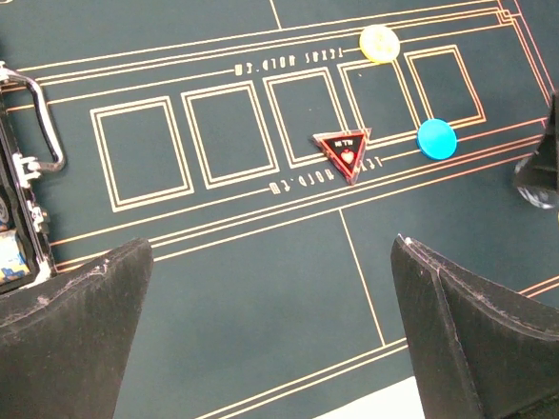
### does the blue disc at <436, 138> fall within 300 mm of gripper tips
no

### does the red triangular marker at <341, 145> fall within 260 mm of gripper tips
no

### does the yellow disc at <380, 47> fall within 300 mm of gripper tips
no

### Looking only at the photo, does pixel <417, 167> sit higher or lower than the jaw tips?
higher

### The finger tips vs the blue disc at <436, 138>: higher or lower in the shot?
lower

